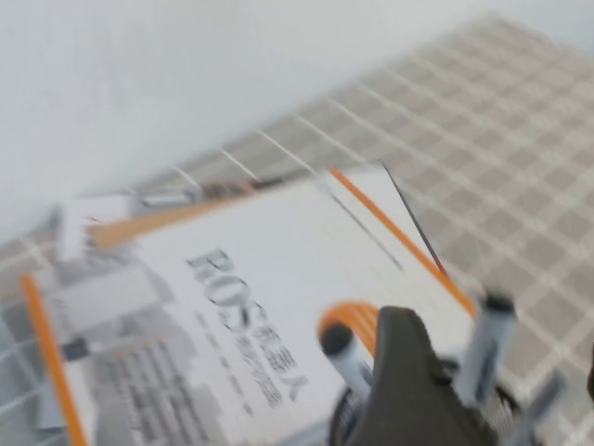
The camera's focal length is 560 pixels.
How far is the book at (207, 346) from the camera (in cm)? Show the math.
Real span ≈ 25.8 cm
Endpoints: (58, 399), (436, 266)
Span in the image = √((436 − 58)² + (399 − 266)²) = 401 px
Depth = focal length × real span / span in the image = 560 × 25.8 / 401 = 36.0 cm
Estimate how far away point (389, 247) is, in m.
0.41
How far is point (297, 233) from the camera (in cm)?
42.1
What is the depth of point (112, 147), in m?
0.48
